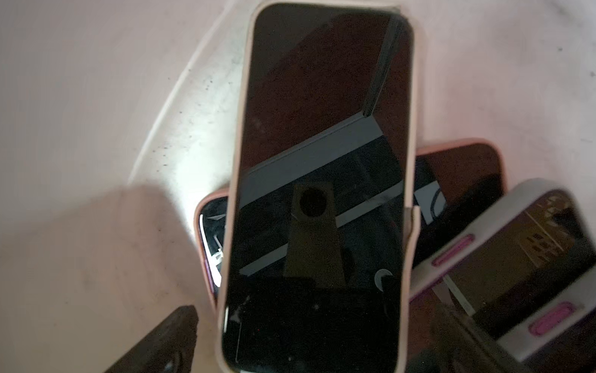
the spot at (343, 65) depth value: 115 millimeters
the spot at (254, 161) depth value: 118 millimeters
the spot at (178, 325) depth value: 87 millimeters
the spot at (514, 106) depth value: 123 millimeters
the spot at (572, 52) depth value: 117 millimeters
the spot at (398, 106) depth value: 114 millimeters
